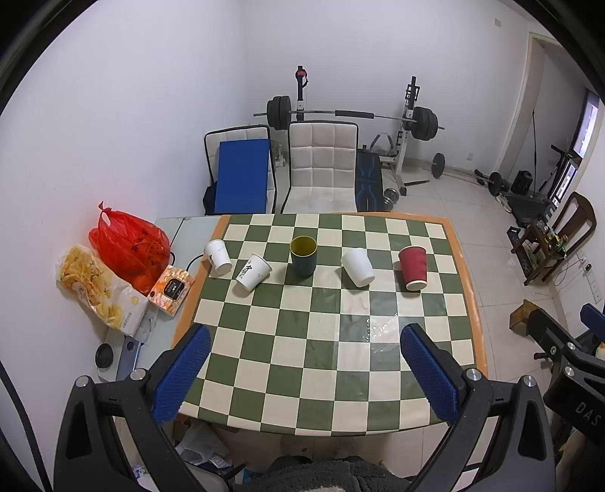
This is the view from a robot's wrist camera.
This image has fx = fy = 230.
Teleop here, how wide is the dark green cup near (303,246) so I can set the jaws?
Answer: 2.5 inches wide.
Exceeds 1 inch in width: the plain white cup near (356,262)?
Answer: Yep.
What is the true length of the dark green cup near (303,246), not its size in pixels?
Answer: Somewhere around 4.5 inches.
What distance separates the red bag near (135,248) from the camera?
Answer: About 21.9 inches.
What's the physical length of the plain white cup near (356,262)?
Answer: Probably 4.0 inches.
